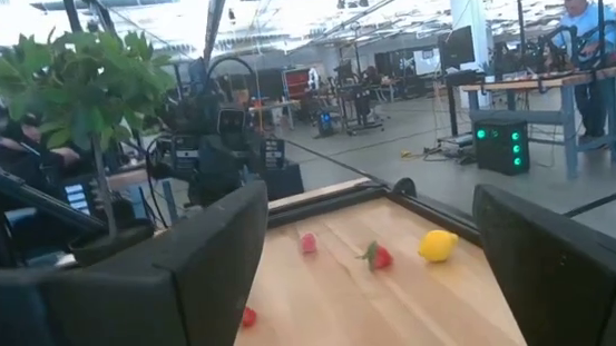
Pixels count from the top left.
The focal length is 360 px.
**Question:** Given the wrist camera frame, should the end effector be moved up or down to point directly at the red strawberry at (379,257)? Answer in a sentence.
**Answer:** In the wrist camera image, pointing straight at the red strawberry at (379,257) requires the gripper to move down.

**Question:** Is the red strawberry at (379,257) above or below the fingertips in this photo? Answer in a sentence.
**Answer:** The red strawberry at (379,257) appears below the fingertips in the photo.

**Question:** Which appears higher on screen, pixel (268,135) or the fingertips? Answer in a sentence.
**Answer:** In the photo, pixel (268,135) appears higher than the fingertips.

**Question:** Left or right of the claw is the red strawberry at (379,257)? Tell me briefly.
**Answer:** The red strawberry at (379,257) lies to the gripper's right.

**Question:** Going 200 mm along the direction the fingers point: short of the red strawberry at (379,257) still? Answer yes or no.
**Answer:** Yes.

